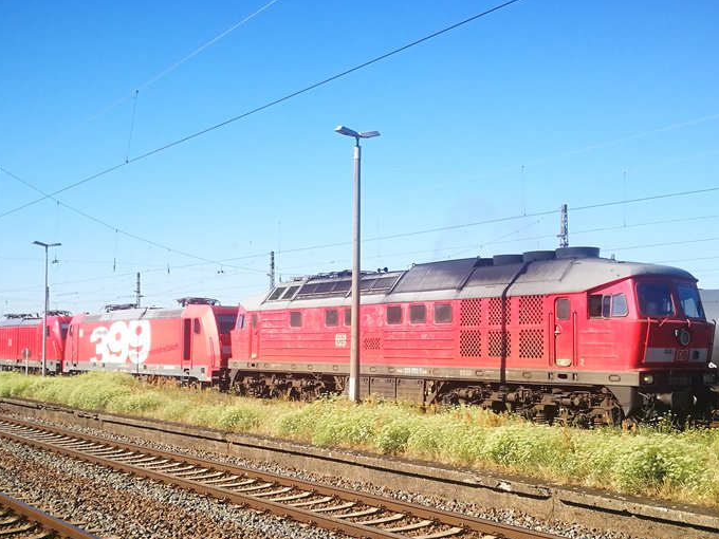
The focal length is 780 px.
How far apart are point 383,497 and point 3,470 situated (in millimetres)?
7455

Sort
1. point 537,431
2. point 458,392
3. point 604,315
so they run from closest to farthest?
point 537,431
point 604,315
point 458,392

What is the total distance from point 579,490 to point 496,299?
8.07 m

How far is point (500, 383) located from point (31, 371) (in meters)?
36.7

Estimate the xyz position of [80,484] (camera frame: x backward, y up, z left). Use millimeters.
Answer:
(-12861, -3528, 4537)

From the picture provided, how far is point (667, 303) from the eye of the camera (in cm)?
1563

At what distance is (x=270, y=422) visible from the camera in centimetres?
1839

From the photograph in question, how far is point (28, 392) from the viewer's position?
31.7m

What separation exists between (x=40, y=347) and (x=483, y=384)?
115 feet

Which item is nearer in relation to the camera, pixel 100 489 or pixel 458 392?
pixel 100 489

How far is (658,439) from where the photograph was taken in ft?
36.5

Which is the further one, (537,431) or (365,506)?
(537,431)

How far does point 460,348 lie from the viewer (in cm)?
1843

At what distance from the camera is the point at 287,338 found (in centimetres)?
2447

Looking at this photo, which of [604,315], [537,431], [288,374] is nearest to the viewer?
[537,431]

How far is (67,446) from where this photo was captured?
1724cm

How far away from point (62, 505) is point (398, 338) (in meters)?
10.7

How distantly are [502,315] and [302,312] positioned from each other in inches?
318

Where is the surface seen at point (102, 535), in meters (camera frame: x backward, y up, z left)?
(-9.42, -3.20, 3.08)

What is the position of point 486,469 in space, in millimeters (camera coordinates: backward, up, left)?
(-12237, -3189, -2025)

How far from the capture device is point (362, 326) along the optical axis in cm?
2170

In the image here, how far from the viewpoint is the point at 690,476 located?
992 cm
